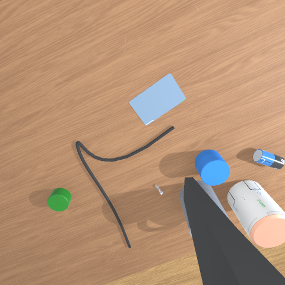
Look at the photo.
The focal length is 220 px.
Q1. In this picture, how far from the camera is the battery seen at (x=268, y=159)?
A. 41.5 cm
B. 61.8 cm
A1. A. 41.5 cm

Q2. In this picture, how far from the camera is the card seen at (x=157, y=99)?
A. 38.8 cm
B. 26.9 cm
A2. A. 38.8 cm

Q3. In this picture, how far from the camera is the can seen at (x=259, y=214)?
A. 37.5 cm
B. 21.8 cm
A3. A. 37.5 cm

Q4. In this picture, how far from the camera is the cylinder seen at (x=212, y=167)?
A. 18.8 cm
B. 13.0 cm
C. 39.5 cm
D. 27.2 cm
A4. C. 39.5 cm

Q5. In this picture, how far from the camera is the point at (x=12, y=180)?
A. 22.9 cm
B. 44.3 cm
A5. B. 44.3 cm

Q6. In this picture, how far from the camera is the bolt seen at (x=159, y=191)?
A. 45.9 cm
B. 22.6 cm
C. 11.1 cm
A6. A. 45.9 cm

